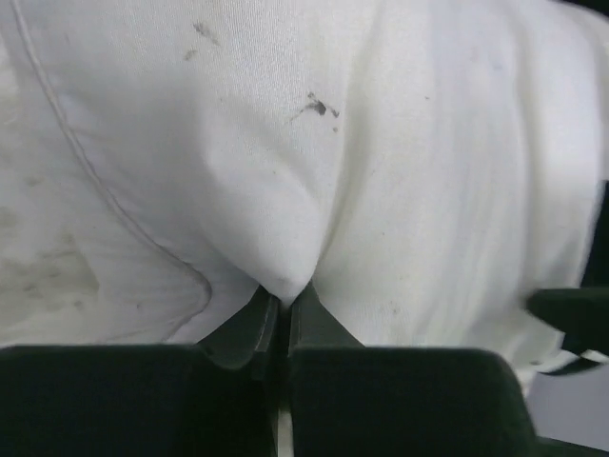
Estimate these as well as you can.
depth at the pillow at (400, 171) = 6.3 in
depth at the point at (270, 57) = 4.7 in
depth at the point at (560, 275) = 8.2 in
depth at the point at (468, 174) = 7.1 in
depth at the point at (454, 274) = 7.2 in
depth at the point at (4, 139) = 8.0 in
